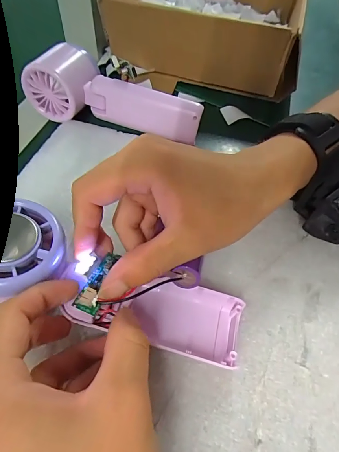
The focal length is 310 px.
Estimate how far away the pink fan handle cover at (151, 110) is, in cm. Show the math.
Edges: (84, 91), (198, 126)
Real span ≈ 11.2 cm
Span in the image = √((198 − 84)² + (126 − 91)²) = 119 px
Distance = focal length × real span ÷ span in the image = 310 × 11.2 ÷ 119 = 29.2 cm
